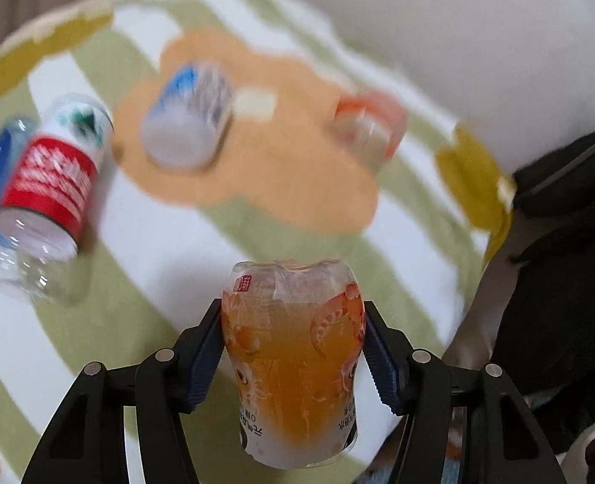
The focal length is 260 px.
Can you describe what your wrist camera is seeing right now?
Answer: I see a surface covered with a green-and-white striped cloth that has a large orange patch and yellow shapes on it. Several drink containers and small cups or bottles are scattered across it, including a red and white can on the left. In front, my black gripper has its jaws on either side of a container with an orange fruit design.
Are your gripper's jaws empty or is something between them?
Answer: Something is between them
Roughly how far is the orange fruit-print label at (294, 374) from the point at (150, 96) in the actual scene? No need to be exact.
Answer: 10 inches
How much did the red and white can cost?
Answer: I can't tell its price from the photo.
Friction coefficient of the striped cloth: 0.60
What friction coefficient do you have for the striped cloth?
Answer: 0.60
